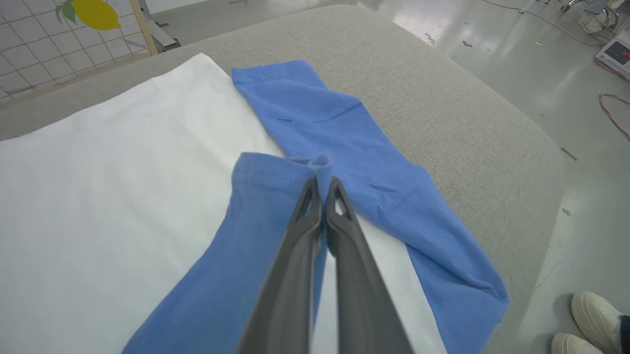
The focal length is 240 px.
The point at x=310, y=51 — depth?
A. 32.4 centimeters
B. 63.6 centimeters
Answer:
A. 32.4 centimeters
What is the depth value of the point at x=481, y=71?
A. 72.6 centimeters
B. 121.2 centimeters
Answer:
B. 121.2 centimeters
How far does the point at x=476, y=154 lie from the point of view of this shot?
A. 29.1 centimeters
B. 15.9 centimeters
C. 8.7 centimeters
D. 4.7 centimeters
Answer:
A. 29.1 centimeters
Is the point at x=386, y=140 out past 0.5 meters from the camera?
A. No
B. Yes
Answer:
A. No
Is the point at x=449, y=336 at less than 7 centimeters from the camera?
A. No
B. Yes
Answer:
A. No
